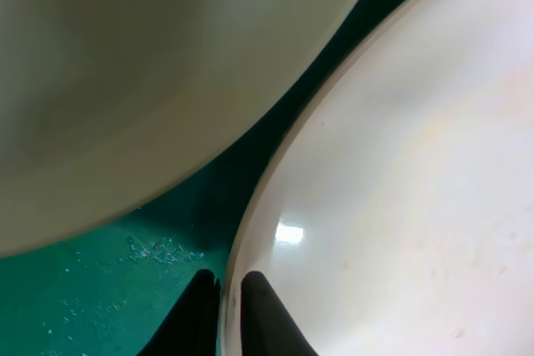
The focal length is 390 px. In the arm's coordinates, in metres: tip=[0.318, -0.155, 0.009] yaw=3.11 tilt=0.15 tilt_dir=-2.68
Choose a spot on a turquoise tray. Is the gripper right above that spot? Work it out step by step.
Turquoise tray: pixel (85, 295)
Spot straight below the gripper: (225, 282)
Offset right in the picture ≈ -0.037 m
Offset up in the picture ≈ -0.009 m
Picture right, in the arm's axes = (cos(yaw), sin(yaw)) = (cos(3.11), sin(3.11)) = (-1.000, 0.032)
Picture up, in the arm's axes = (-sin(yaw), cos(yaw)) = (-0.032, -1.000)
Move = offset right · picture right + offset up · picture up = -0.037 · (-1.000, 0.032) + (-0.009) · (-0.032, -1.000) = (0.037, 0.008) m
Goal = tip + move = (0.318, -0.155) + (0.037, 0.008) = (0.355, -0.147) m
Length of the move = √(0.037² + 0.008²) = 0.038 m
Lined up (within 0.02 m)? 0.038 ≥ 0.02, so no
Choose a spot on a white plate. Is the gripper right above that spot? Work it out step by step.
White plate: pixel (446, 174)
Spot straight below the gripper: (225, 282)
Offset right in the picture ≈ 0.056 m
Offset up in the picture ≈ 0.026 m
Picture right, in the arm's axes = (cos(yaw), sin(yaw)) = (cos(3.11), sin(3.11)) = (-1.000, 0.032)
Picture up, in the arm's axes = (-sin(yaw), cos(yaw)) = (-0.032, -1.000)
Move = offset right · picture right + offset up · picture up = 0.056 · (-1.000, 0.032) + 0.026 · (-0.032, -1.000) = (-0.057, -0.024) m
Goal = tip + move = (0.318, -0.155) + (-0.057, -0.024) = (0.261, -0.179) m
Length of the move = √((-0.057)² + (-0.024)²) = 0.062 m
Lined up (within 0.02 m)? 0.062 ≥ 0.02, so no
